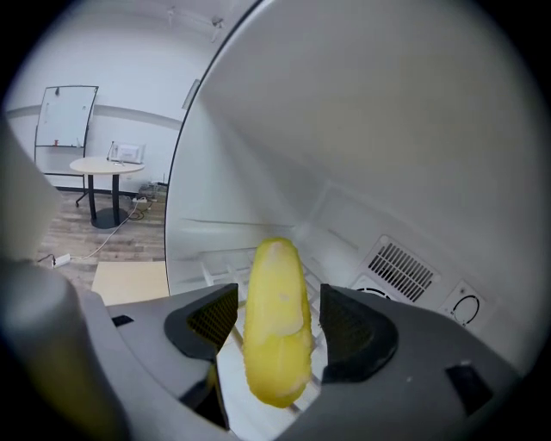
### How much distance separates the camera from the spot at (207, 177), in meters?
0.099

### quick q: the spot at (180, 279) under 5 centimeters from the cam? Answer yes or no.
no

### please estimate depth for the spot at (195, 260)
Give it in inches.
5.2

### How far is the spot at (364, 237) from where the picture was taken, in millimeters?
154

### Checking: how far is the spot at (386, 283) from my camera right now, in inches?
5.0

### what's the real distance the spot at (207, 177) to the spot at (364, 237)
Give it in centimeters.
19.3

